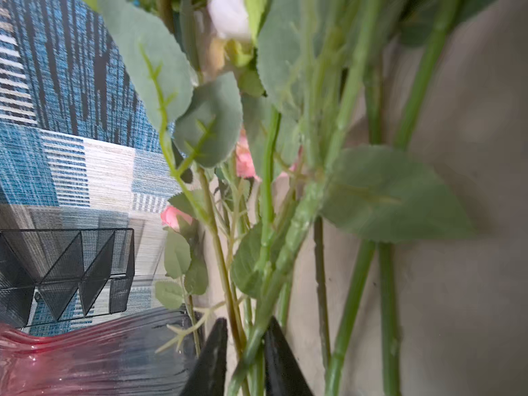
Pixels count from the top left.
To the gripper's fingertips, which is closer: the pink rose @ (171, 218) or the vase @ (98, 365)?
the vase
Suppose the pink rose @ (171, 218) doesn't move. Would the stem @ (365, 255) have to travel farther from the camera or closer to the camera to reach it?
farther
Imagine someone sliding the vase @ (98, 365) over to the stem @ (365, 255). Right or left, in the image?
right
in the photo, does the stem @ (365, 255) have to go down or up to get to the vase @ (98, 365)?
down
